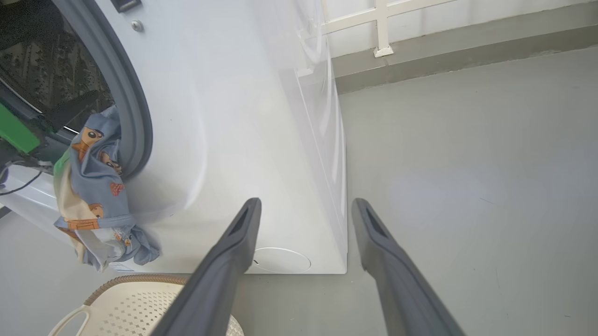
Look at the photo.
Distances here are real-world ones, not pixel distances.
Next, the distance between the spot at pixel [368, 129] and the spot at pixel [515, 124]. 35.7 centimetres.
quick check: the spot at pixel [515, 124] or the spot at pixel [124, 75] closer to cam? The spot at pixel [124, 75].
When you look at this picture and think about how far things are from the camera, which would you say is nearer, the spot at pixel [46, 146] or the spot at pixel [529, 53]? The spot at pixel [46, 146].
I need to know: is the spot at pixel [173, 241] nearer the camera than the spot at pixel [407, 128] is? Yes.
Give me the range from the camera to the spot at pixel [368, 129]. 69.9 centimetres.
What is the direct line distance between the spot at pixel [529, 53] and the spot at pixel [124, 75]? 109.8 centimetres.
